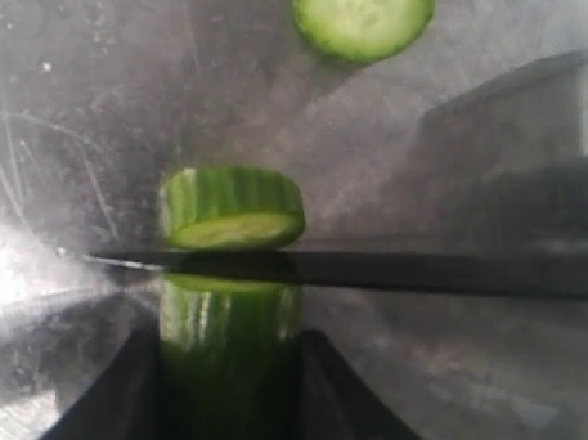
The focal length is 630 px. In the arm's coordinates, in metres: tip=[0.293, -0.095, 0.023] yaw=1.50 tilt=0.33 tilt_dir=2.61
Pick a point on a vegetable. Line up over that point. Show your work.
Vegetable: pixel (228, 418)
Going straight down, the gripper lands at: (227, 376)
Error right in the image ~ -0.003 m
Error up in the image ~ 0.000 m
Image right, in the arm's axes = (cos(yaw), sin(yaw)) = (cos(1.50), sin(1.50)) = (0.071, 0.997)
Image up, in the arm's axes = (-sin(yaw), cos(yaw)) = (-0.997, 0.071)
Move = error right * image right + error up * image up = -0.003 * (0.071, 0.997) + 0.000 * (-0.997, 0.071) = (0.000, -0.003) m
Target = tip + move = (0.293, -0.095) + (0.000, -0.003) = (0.293, -0.098) m
Length of the move = sqrt(0.000**2 + (-0.003)**2) = 0.003 m
Lined up already (within 0.02 m)? 0.003 < 0.02, so yes
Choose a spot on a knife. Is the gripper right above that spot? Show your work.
Knife: pixel (412, 272)
Going straight down, the gripper lands at: (227, 376)
Error right in the image ~ 0.038 m
Error up in the image ~ 0.019 m
Image right, in the arm's axes = (cos(yaw), sin(yaw)) = (cos(1.50), sin(1.50)) = (0.071, 0.997)
Image up, in the arm's axes = (-sin(yaw), cos(yaw)) = (-0.997, 0.071)
Move = error right * image right + error up * image up = 0.038 * (0.071, 0.997) + 0.019 * (-0.997, 0.071) = (-0.016, 0.039) m
Target = tip + move = (0.293, -0.095) + (-0.016, 0.039) = (0.277, -0.056) m
Length of the move = sqrt((-0.016)**2 + 0.039**2) = 0.042 m
Lined up (within 0.02 m)? 0.042 >= 0.02, so no
